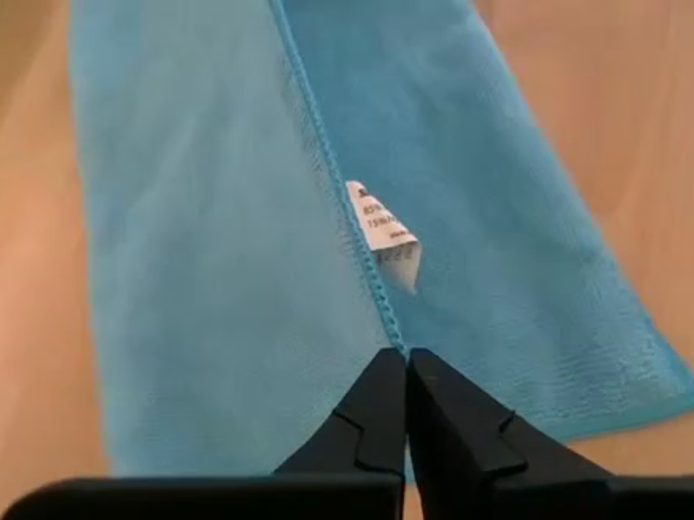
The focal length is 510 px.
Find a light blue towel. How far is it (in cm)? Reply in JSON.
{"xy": [327, 105], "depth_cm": 22.8}
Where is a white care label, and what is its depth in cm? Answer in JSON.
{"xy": [401, 244], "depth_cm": 17.7}
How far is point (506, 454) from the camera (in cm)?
6.3
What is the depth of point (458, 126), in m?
0.209
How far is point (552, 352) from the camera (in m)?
0.173
